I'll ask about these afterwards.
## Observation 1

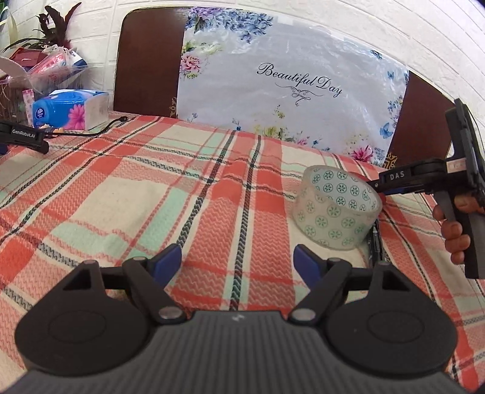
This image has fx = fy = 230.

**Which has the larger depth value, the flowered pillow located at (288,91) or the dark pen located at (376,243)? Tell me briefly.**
the flowered pillow

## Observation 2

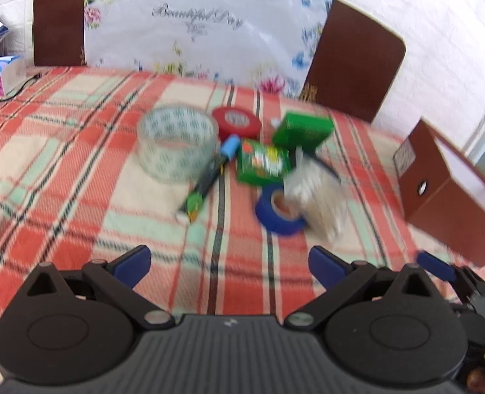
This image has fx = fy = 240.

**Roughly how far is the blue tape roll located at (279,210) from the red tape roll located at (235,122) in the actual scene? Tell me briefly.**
Best guess: 14.9 cm.

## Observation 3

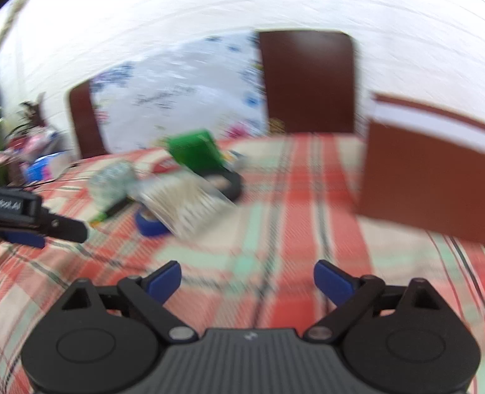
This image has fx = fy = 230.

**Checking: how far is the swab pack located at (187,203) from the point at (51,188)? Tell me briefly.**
Approximately 46.6 cm.

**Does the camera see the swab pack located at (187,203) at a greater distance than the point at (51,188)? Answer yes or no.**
no

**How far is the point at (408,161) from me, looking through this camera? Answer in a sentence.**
The depth is 15.8 cm.

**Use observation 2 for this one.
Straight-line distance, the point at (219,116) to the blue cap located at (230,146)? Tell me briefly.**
About 6.2 cm.

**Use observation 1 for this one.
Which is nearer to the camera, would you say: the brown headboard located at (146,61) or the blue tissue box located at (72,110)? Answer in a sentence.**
The nearer one is the blue tissue box.

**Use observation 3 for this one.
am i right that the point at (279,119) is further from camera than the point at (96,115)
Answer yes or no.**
no

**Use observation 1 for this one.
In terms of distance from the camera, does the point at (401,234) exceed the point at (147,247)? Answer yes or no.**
yes

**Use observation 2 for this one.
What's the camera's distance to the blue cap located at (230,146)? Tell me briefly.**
Somewhere near 28.0 cm.

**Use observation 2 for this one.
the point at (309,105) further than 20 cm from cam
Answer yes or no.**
yes

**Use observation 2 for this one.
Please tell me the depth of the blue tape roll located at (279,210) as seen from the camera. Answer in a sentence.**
I'd estimate 23.3 cm.

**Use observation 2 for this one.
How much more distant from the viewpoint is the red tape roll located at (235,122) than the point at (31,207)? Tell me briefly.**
Something like 14.5 cm.

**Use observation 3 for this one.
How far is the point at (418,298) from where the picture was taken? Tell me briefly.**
6.7 cm or so.

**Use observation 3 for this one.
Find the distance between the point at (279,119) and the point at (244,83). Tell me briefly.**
About 10.8 cm, straight-line.

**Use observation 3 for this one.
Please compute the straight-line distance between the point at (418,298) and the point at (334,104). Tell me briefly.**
Somewhere around 45.4 cm.

